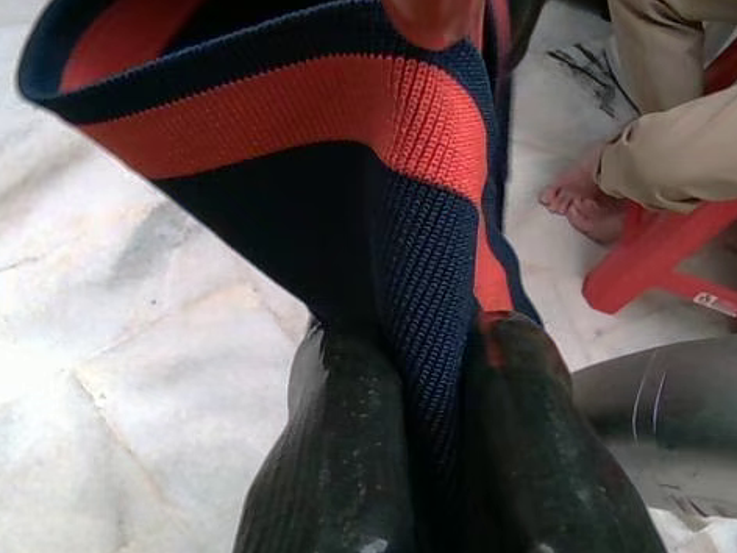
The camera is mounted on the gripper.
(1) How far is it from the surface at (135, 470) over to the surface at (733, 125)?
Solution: 83.5 cm.
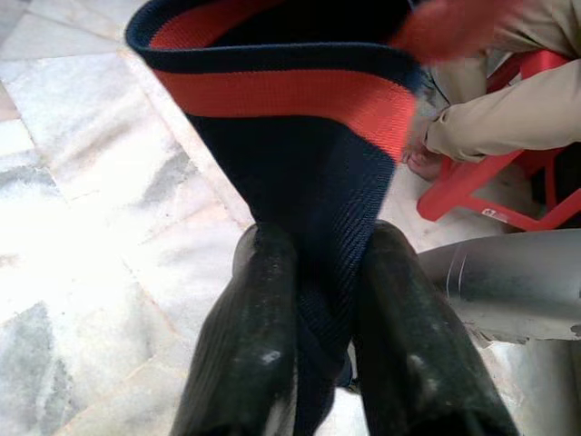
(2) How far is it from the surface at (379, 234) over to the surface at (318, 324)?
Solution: 2.3 cm.
